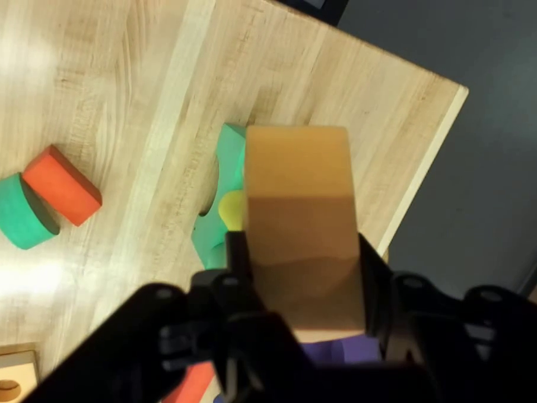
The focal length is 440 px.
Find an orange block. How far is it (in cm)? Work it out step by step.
Location: (53, 177)
Opposite edges: (34, 159), (91, 214)
Apparent size = sqrt((91 - 34)^2 + (214 - 159)^2) = 79 px
Real size: about 7.8 cm
Distance from the camera = focal length * real size / apparent size = 440 * 7.8 / 79 = 43.4 cm
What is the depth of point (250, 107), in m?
0.494
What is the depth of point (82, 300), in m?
0.542
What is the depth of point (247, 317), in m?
0.101
